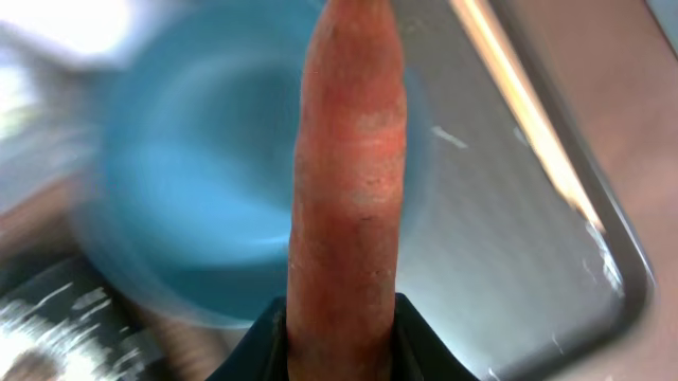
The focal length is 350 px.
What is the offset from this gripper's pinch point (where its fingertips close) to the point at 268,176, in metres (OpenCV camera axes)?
(-0.052, -0.045, 0.154)

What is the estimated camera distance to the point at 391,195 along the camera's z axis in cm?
7.4

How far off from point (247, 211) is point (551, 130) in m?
0.23

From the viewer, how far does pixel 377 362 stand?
73 mm

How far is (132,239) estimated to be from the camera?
228 mm

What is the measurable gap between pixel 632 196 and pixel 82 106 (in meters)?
0.41

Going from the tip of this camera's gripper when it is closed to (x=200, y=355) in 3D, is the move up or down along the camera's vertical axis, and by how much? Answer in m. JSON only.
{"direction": "down", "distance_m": 0.086}

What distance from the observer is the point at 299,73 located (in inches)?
9.78

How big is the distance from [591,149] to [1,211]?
1.432ft

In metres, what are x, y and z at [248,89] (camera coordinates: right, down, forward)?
(-0.068, -0.074, 0.250)

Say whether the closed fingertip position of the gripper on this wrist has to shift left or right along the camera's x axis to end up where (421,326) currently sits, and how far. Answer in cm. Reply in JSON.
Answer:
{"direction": "right", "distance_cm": 1.8}

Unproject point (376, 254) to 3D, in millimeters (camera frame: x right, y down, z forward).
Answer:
(7, 13, 72)

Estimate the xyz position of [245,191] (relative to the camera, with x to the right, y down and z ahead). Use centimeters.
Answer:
(-7.0, 0.0, 25.0)

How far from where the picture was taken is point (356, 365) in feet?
0.23

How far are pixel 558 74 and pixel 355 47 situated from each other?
24.8 centimetres

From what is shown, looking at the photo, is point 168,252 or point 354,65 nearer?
point 354,65

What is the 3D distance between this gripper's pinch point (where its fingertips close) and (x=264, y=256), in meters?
0.16

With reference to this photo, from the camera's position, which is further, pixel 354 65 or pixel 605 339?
pixel 605 339

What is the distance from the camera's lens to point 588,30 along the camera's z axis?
0.824 ft

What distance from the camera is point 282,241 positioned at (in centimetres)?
24.9

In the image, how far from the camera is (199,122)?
0.816ft

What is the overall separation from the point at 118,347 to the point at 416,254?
0.23 meters

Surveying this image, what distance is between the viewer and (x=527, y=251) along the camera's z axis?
9.82 inches

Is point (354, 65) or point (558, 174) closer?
point (354, 65)

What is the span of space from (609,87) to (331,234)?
0.28m
